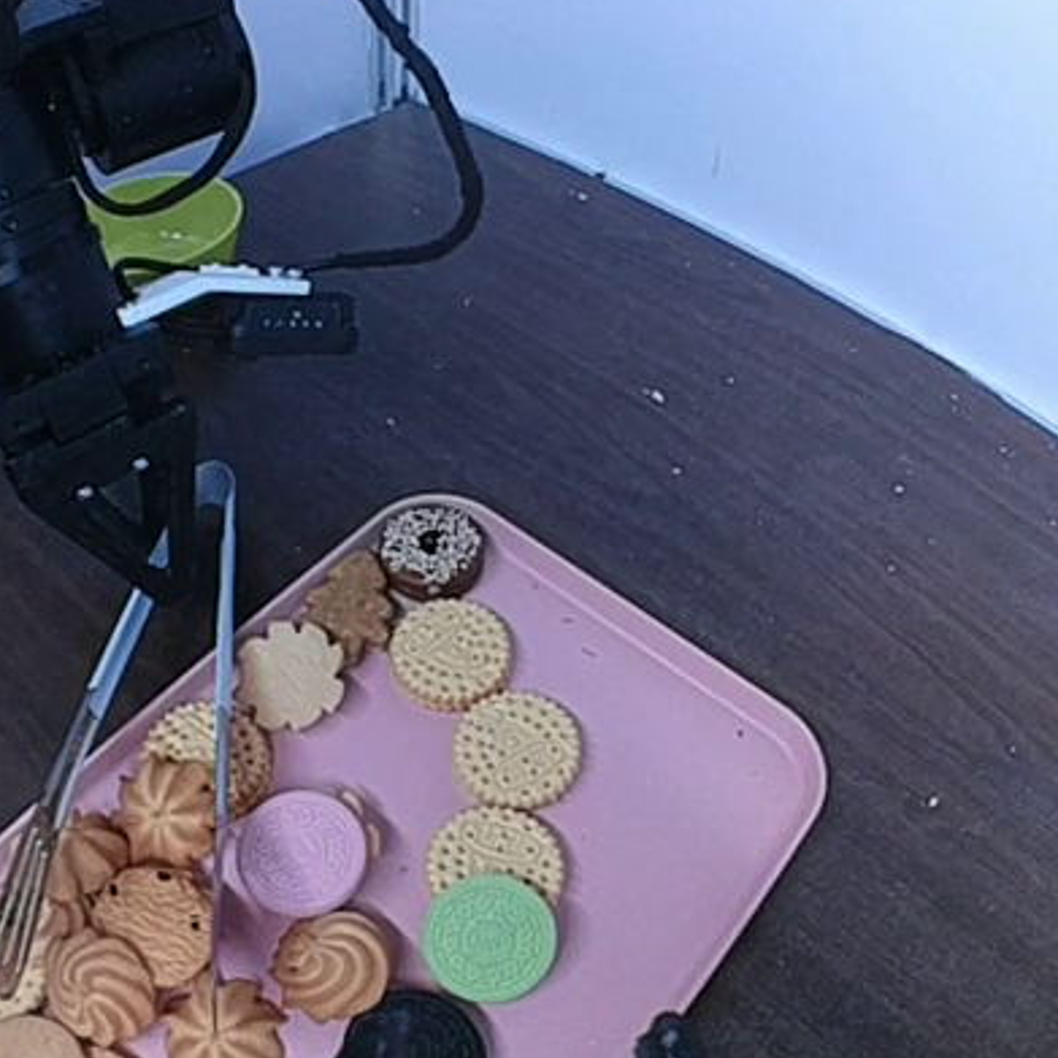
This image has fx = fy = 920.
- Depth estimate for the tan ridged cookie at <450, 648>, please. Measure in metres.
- 0.357 metres from the camera.
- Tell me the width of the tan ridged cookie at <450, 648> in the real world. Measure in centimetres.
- Around 4.7 centimetres, I'd say.
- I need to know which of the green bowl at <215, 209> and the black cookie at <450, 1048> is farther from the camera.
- The green bowl is more distant.
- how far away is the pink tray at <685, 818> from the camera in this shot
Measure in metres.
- Somewhere near 0.330 metres.
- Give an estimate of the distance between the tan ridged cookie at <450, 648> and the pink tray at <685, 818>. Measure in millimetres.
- Somewhere around 112 millimetres.
